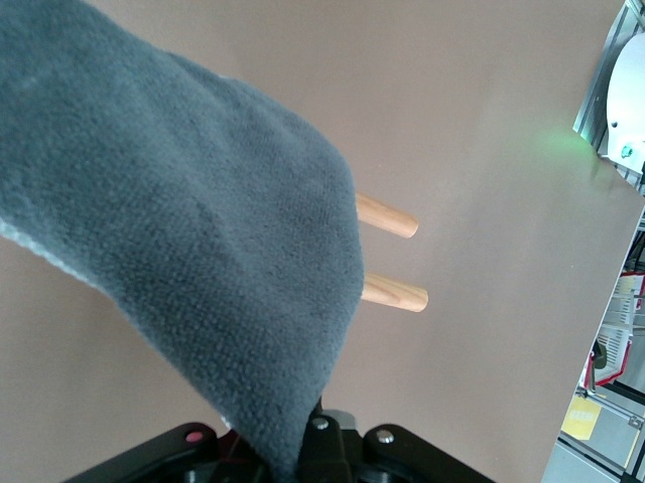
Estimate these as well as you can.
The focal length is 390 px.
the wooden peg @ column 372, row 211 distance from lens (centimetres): 22
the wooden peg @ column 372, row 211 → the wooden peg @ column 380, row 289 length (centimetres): 5
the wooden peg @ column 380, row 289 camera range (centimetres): 20
